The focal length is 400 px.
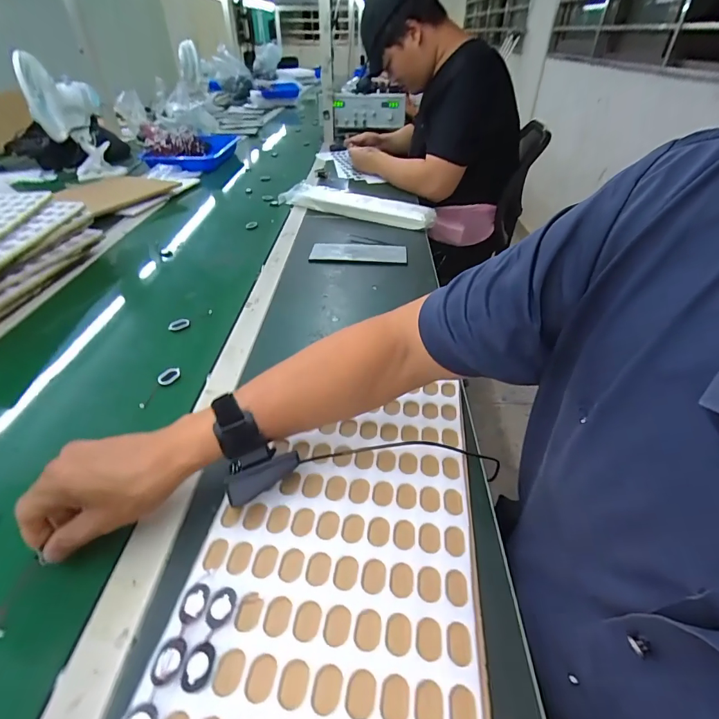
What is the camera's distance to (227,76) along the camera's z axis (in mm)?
2342

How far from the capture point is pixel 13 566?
1.159 ft

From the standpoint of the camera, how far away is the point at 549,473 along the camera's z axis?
28.6 cm

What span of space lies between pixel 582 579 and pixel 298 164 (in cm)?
141.1

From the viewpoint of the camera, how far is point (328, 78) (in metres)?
1.529

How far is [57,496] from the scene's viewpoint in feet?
1.031

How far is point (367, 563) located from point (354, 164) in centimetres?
125.4

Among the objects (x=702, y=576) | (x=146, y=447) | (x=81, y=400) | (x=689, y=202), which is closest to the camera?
(x=702, y=576)

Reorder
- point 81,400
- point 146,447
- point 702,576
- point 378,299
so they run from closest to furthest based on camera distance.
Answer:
point 702,576 < point 146,447 < point 81,400 < point 378,299

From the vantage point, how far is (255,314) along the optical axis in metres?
0.654

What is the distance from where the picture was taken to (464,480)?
40.5 centimetres

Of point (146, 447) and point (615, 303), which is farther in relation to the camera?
point (146, 447)

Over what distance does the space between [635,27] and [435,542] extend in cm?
233.2

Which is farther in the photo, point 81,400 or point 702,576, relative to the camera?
point 81,400

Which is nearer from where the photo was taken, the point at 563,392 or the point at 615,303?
the point at 615,303

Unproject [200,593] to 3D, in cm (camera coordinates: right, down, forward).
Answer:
(-12.8, 18.8, 32.2)

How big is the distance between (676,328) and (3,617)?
1.658ft

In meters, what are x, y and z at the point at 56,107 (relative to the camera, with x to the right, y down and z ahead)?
(-0.835, -0.697, 1.108)

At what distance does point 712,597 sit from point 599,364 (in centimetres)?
11.3

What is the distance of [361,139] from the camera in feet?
4.279

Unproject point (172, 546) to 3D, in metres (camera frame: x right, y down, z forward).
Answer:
(-0.168, 0.168, 0.360)

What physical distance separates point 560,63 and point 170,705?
2.509 meters

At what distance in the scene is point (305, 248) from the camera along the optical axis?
848 millimetres
